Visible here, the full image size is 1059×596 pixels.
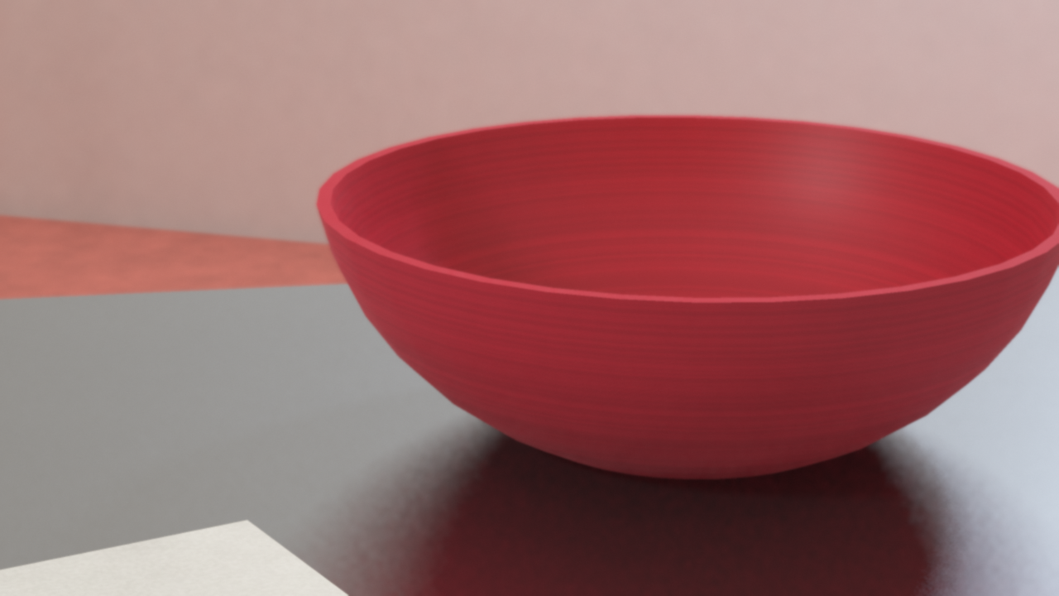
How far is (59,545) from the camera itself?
497 millimetres

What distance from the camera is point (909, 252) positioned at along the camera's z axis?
599 millimetres

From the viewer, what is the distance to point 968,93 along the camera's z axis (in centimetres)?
333.5

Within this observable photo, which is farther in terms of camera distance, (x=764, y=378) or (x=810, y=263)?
(x=810, y=263)

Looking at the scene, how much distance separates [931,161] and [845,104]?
110.74 inches

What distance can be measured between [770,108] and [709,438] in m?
2.94

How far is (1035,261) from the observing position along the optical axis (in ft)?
1.67

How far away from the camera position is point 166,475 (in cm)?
53.4

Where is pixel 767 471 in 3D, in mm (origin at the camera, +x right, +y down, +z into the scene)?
(49, 35, 528)

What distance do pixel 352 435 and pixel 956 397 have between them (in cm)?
13.8

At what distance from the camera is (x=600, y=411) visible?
0.50m

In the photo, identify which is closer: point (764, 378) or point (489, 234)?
point (764, 378)

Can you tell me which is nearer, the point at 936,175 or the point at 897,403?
the point at 897,403

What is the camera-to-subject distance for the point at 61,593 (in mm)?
363

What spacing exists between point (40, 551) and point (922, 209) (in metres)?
0.22

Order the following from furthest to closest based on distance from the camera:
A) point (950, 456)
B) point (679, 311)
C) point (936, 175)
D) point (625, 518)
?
point (936, 175), point (950, 456), point (625, 518), point (679, 311)

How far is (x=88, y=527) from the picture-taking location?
1.661ft

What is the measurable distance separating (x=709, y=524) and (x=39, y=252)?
3.19 meters

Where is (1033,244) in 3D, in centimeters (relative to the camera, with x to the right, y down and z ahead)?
(10.9, -1.2, 55.8)

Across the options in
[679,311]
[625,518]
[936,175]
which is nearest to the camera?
[679,311]

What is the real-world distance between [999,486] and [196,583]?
0.716ft

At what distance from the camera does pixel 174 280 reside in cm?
348.3

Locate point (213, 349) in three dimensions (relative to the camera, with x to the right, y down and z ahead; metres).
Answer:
(-0.075, 0.012, 0.617)
